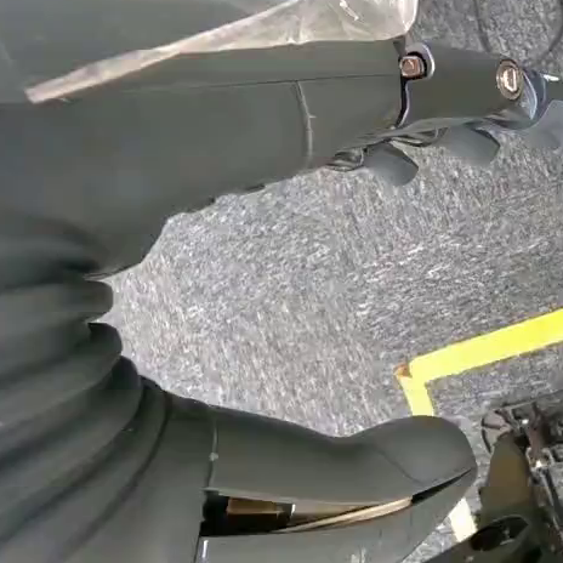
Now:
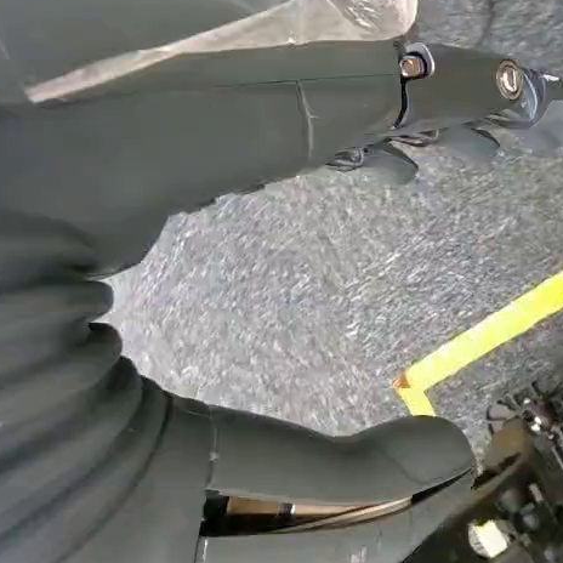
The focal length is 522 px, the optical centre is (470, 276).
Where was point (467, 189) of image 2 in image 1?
[503, 200]
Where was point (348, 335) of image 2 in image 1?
[359, 314]
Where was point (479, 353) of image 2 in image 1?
[485, 361]
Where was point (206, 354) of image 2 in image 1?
[214, 299]
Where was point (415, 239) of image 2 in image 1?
[442, 237]
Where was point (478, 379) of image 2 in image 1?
[479, 384]
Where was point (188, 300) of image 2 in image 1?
[203, 243]
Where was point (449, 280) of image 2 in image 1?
[468, 285]
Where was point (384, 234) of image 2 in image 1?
[411, 225]
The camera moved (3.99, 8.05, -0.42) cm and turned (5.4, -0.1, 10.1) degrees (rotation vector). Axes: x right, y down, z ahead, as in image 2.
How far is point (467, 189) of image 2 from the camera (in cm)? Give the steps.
Same point in image 1: (503, 200)
Lens distortion: small
Corrected for the turn = (503, 200) rotated by (-5.4, 0.1, -10.1) degrees = (494, 245)
Disparity in y = 245 − 189 = 56 px
Pixels from centre = 245 − 276 = -31 px
Depth = (focal length × move down − pixels from centre × move ahead) ÷ disparity = (522 × 8.05 − (-31) × (-0.42)) ÷ 56 = (4202.1 − 13.02) ÷ 56 = 4189.08 ÷ 56 = 74.8 cm
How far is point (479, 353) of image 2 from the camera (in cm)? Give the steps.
Same point in image 1: (485, 361)
Lens distortion: small
Corrected for the turn = (485, 361) rotated by (-5.4, 0.1, -10.1) degrees = (506, 408)
Disparity in y = 408 − 353 = 55 px
Pixels from centre = 408 − 276 = 132 px
Depth = (focal length × move down − pixels from centre × move ahead) ÷ disparity = (522 × 8.05 − 132 × (-0.42)) ÷ 55 = (4202.1 − (-55.44)) ÷ 55 = 4257.54 ÷ 55 = 77.4 cm
